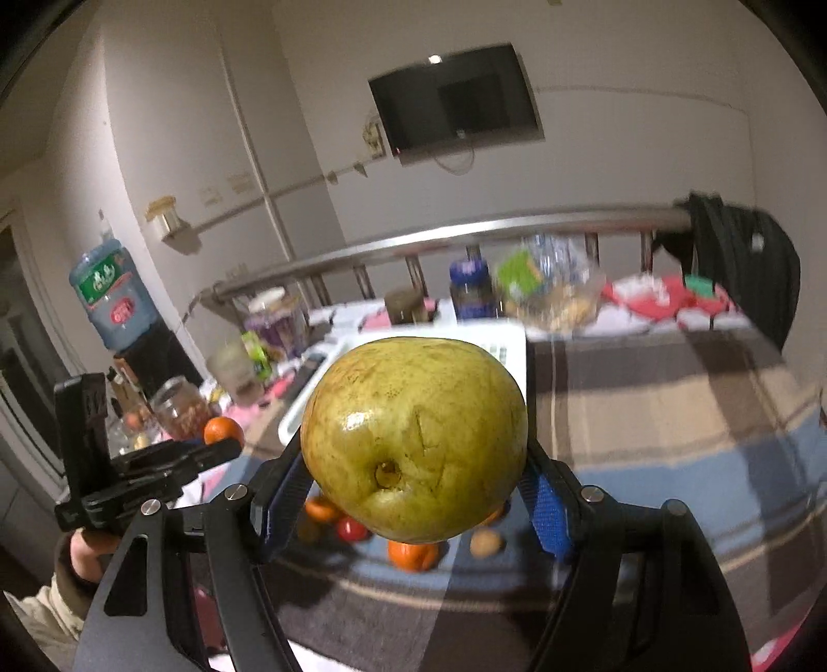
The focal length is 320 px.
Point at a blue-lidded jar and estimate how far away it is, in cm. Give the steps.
Pixel: (472, 292)
Edge pixels: (466, 259), (476, 318)
Apparent size = sqrt((476 - 466)^2 + (318 - 259)^2) = 60 px
Physical size ≈ 9.7 cm
Depth = focal length * physical size / apparent size = 320 * 9.7 / 60 = 51.7 cm
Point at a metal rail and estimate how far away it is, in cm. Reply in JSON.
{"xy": [644, 220], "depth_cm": 49.1}
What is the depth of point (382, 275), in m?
1.952
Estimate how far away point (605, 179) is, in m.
1.233
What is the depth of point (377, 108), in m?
1.358
